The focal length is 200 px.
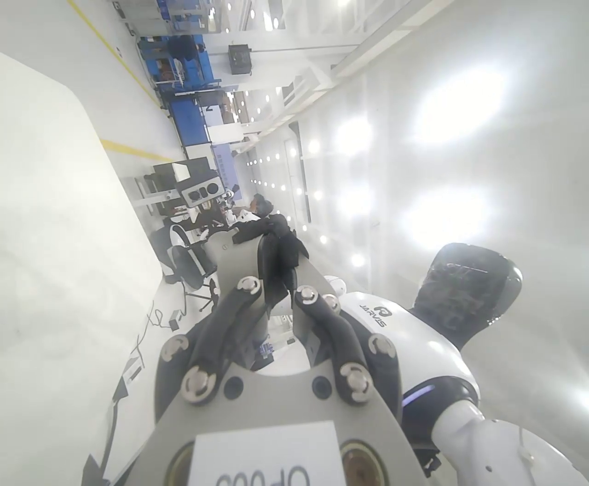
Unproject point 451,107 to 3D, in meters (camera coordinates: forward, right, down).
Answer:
(3.364, 2.760, -2.187)

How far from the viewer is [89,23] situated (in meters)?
2.463

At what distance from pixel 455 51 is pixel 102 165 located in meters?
4.917

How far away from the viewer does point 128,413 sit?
136.1cm

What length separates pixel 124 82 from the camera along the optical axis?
3.094 metres

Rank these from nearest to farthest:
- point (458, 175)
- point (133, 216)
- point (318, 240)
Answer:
point (133, 216) → point (458, 175) → point (318, 240)

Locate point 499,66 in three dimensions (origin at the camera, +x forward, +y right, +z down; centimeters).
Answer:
(282.0, 298.0, -240.4)

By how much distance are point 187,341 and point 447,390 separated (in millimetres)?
466

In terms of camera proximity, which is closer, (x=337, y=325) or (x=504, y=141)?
(x=337, y=325)

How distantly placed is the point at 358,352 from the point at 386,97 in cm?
554.1

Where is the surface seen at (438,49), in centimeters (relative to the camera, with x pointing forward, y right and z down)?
(333.3, 252.6, -310.9)

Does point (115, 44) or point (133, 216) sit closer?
point (133, 216)

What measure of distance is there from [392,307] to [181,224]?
2.996 metres

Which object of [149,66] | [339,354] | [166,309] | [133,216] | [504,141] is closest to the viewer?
[339,354]

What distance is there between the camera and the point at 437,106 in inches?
138.50

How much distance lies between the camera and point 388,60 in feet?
13.233

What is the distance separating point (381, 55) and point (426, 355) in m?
5.739

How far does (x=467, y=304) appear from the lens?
1.522 ft

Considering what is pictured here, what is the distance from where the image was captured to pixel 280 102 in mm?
6503

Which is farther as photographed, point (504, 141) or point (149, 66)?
point (149, 66)

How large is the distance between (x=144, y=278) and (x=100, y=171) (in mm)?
321

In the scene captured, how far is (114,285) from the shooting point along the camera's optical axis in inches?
19.12

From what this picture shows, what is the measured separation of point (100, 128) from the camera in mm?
2056
